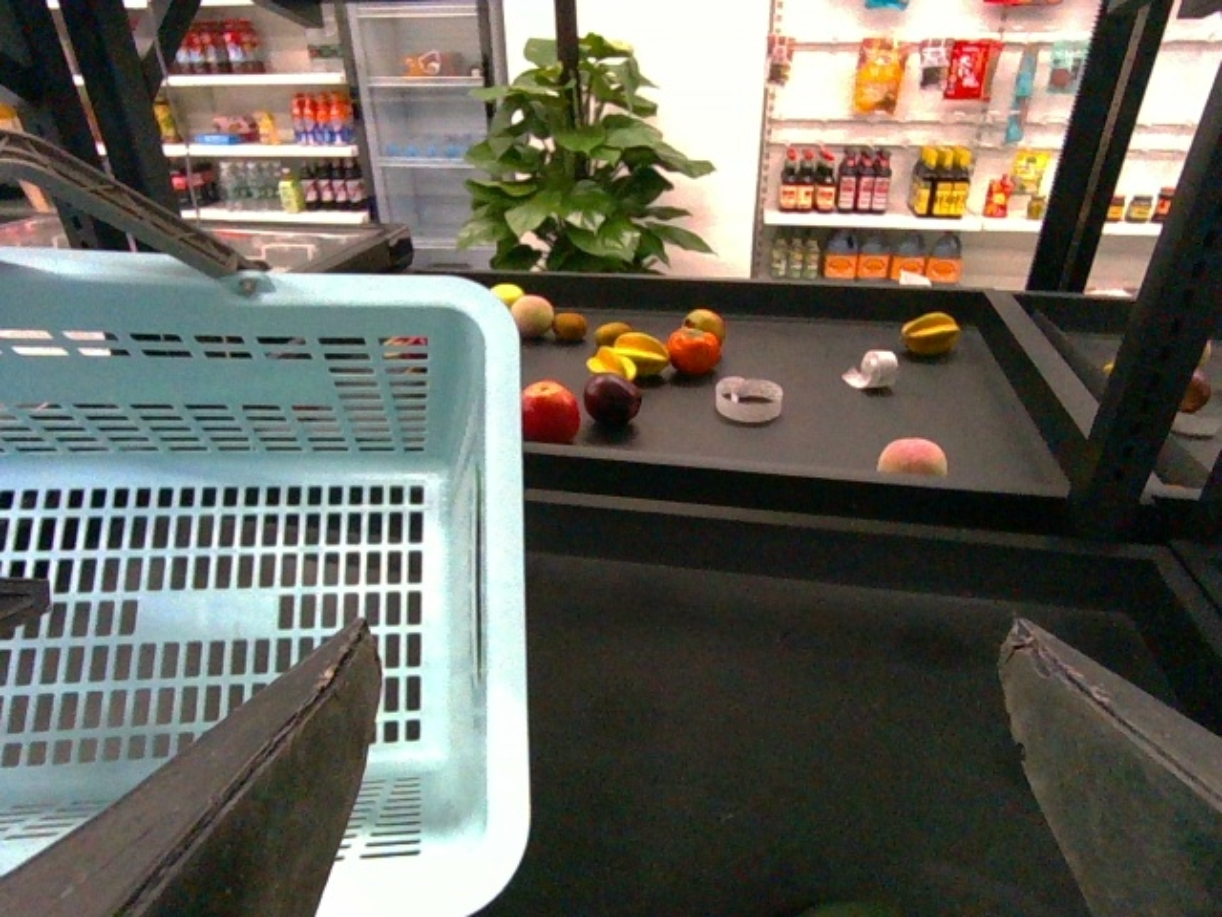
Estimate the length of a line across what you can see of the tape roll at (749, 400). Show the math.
Real size ≈ 10.4 cm
Opposite edges: (715, 401), (781, 401)
Size in the image = 781 - 715 = 66 px
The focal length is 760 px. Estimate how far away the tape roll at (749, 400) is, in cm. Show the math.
Distance = focal length * real size / size in the image = 760 * 10.4 / 66 = 119.8 cm
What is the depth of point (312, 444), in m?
0.470
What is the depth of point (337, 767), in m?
0.086
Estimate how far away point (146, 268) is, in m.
0.326
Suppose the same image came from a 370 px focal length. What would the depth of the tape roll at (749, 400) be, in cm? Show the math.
Distance = focal length * real size / size in the image = 370 * 10.4 / 66 = 58.3 cm
